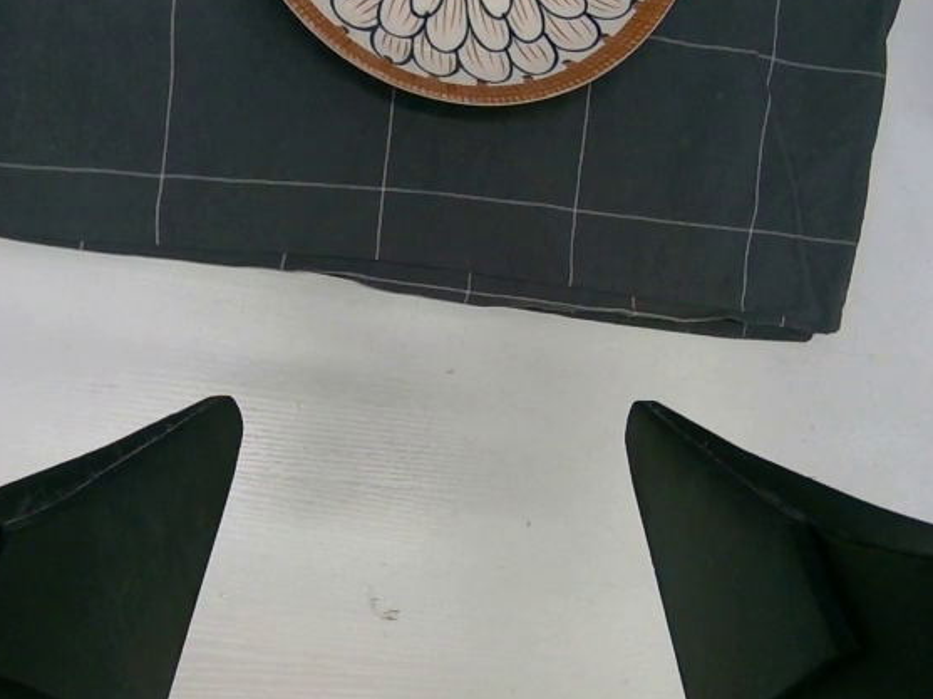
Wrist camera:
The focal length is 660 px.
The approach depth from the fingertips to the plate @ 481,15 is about 22.1 cm.
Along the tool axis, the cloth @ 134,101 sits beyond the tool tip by 17.3 cm.
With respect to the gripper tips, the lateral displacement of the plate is 1.5 cm right.
